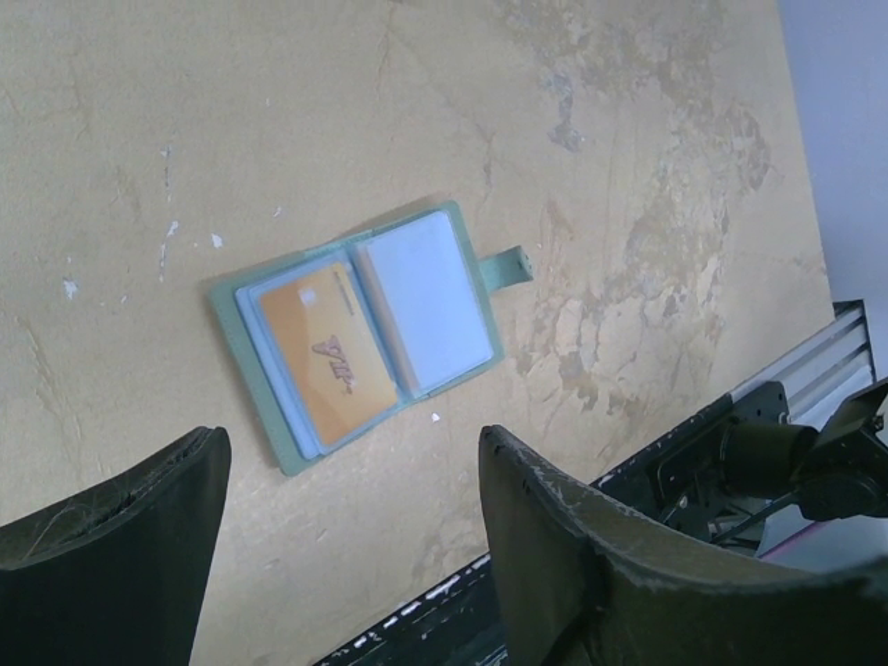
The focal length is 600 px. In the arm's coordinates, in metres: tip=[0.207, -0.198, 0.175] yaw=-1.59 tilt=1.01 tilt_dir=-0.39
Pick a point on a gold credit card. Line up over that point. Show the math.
Gold credit card: pixel (323, 333)
Where the gripper would land: (196, 413)
Offset right in the picture: about 0.062 m
Offset up in the picture: about 0.041 m
Picture right, in the arm's axes = (cos(yaw), sin(yaw)) = (cos(-1.59), sin(-1.59)) = (-0.019, -1.000)
Picture up, in the arm's axes = (-sin(yaw), cos(yaw)) = (1.000, -0.019)
Move = offset right * picture right + offset up * picture up = 0.062 * (-0.019, -1.000) + 0.041 * (1.000, -0.019) = (0.040, -0.063) m
Goal = tip + move = (0.207, -0.198) + (0.040, -0.063) = (0.247, -0.261) m
Distance to move = sqrt(0.040^2 + (-0.063)^2) = 0.075 m
Lined up to begin with (within 0.02 m)? 0.075 >= 0.02, so no
